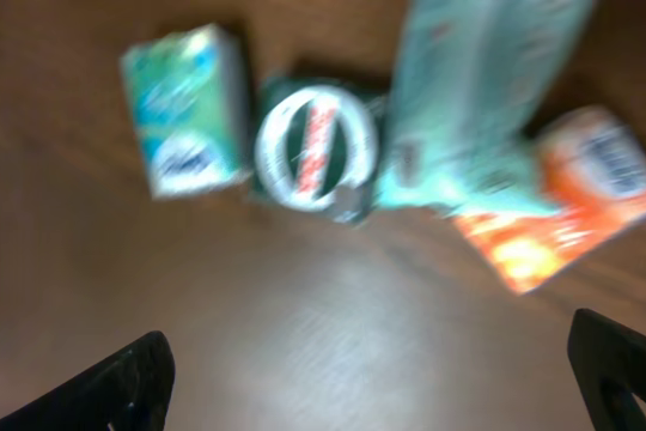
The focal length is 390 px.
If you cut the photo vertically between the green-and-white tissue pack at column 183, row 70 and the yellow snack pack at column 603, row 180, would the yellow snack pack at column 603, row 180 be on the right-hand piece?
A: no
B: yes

B: yes

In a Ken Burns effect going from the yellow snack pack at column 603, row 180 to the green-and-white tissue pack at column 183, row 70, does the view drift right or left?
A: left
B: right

A: left

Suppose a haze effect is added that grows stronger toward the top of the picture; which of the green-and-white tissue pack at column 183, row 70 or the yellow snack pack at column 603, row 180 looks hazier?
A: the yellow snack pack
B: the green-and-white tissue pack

B: the green-and-white tissue pack

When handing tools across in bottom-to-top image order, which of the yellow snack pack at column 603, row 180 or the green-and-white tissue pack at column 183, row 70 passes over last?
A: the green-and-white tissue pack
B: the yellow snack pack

A: the green-and-white tissue pack

